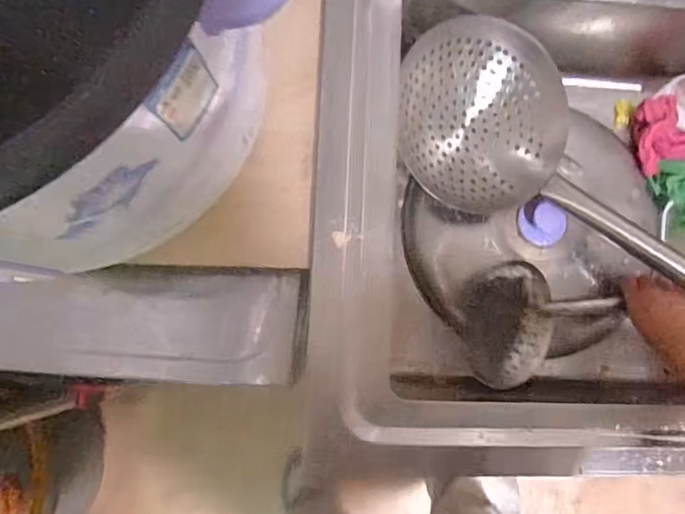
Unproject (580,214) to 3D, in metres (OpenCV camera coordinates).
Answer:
(0.283, -0.051, 0.612)

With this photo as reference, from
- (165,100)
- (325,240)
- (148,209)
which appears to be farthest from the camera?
(325,240)

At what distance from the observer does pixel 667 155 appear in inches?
25.74

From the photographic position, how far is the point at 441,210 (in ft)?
2.173

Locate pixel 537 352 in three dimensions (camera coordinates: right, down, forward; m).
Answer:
(0.233, 0.114, 0.620)

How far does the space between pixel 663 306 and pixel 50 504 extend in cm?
95.3

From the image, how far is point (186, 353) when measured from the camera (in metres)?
0.586

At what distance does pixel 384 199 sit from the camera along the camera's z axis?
516mm

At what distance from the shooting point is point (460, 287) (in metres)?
0.655

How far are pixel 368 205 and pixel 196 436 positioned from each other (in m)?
0.920

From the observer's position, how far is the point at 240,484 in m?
1.223

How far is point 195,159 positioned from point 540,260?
0.435m

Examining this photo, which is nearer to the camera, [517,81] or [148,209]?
[148,209]

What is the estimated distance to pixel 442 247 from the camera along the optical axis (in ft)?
2.180

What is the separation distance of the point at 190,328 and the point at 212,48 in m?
0.334

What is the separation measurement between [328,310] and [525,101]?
36.3 centimetres

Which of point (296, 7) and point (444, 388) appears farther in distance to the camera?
point (444, 388)

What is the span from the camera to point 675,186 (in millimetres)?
639

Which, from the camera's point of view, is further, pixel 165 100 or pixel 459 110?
pixel 459 110

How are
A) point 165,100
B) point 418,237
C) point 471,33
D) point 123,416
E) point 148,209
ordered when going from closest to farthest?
point 165,100, point 148,209, point 471,33, point 418,237, point 123,416

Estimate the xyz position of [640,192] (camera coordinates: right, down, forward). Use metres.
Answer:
(0.384, -0.084, 0.657)

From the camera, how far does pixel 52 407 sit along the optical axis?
72.4 centimetres

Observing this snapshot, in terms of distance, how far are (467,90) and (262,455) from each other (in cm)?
91.3
